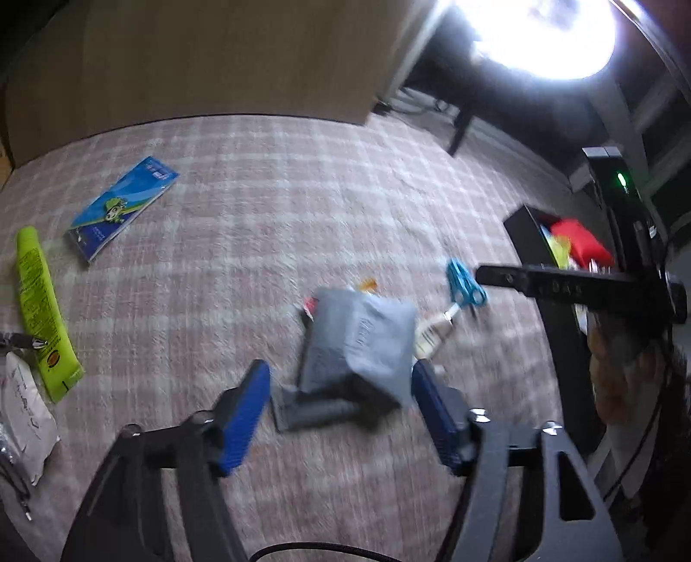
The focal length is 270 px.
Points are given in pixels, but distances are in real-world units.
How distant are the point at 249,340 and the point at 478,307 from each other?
214mm

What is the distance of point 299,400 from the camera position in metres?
0.160

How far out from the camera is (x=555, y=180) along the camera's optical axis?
1.970 ft

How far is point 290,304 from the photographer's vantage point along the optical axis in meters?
0.188

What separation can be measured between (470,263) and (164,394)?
0.303 m

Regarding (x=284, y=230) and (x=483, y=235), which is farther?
(x=483, y=235)

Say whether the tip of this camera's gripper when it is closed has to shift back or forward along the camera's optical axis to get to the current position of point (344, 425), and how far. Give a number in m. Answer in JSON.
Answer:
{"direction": "forward", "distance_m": 0.034}

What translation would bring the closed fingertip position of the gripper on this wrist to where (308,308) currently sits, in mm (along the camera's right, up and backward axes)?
(-24, 24, -59)

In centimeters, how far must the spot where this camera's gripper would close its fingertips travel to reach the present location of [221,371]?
8.4

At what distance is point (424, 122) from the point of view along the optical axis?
38.1 centimetres

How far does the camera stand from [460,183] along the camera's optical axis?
0.329 metres

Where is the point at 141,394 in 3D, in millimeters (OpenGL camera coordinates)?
(-133, -67, -130)

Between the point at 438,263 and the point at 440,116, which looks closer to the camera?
the point at 438,263

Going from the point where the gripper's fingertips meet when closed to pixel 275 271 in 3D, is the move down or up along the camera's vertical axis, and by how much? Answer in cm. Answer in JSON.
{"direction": "up", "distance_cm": 5.1}

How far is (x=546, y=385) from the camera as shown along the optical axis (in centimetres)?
23.4

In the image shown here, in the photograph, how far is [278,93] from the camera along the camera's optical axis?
23.2 centimetres

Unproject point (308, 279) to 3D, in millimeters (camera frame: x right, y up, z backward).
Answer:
(-26, 10, -201)

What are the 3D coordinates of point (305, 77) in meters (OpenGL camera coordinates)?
(-0.041, 0.236, -0.221)

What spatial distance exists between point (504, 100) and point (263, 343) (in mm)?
648

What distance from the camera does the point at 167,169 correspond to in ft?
0.652

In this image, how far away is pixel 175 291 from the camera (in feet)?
0.539

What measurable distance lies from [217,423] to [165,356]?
0.366ft

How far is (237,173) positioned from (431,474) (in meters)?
0.310

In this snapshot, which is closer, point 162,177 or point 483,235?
point 162,177

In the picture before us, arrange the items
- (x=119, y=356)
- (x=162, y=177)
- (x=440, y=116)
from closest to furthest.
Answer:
(x=119, y=356)
(x=162, y=177)
(x=440, y=116)

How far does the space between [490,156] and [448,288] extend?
0.384m

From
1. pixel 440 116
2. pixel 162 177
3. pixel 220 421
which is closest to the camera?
pixel 220 421
